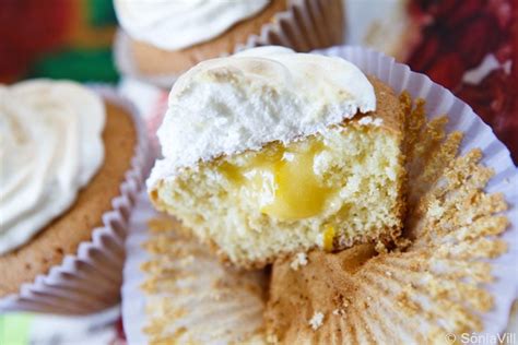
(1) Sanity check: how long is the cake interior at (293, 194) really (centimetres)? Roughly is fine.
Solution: ~6 centimeters
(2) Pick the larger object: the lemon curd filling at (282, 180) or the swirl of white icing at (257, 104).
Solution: The swirl of white icing
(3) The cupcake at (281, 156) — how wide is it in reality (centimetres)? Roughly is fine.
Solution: ~6 centimeters
